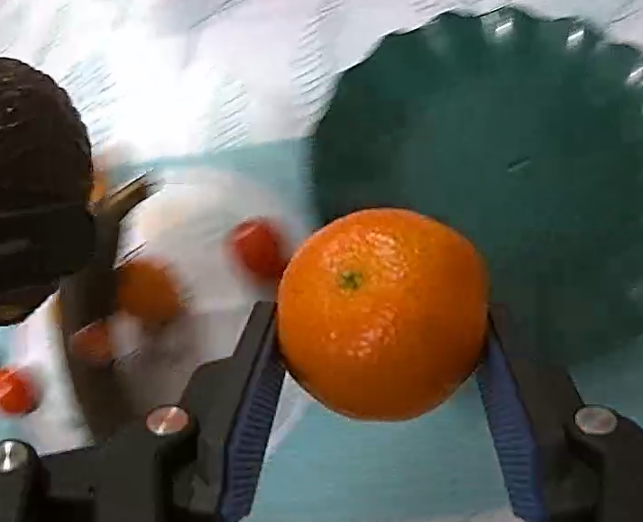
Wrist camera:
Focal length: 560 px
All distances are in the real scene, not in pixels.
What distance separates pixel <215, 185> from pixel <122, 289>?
Around 100 mm, point to point.
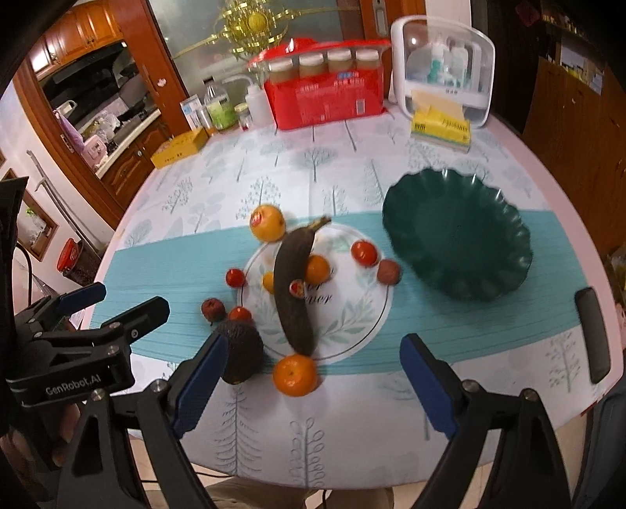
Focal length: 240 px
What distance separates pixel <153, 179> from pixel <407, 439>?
Around 840 mm, point to point.
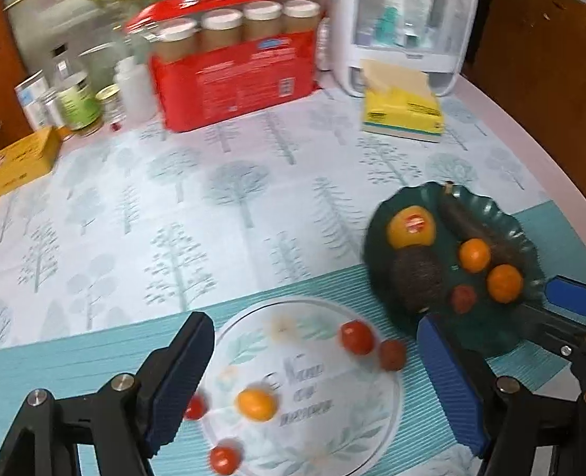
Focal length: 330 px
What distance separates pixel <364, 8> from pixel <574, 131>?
Around 1629 mm, point to point.
